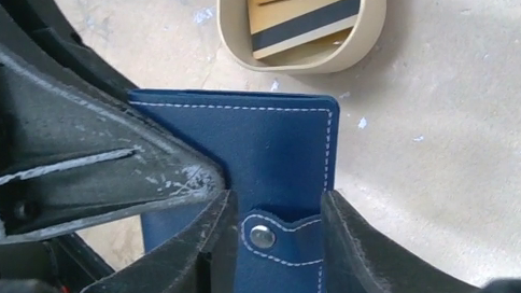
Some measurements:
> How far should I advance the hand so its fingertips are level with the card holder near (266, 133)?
Only counting the approach direction, the card holder is forward of the fingertip plane by 2.2 centimetres.
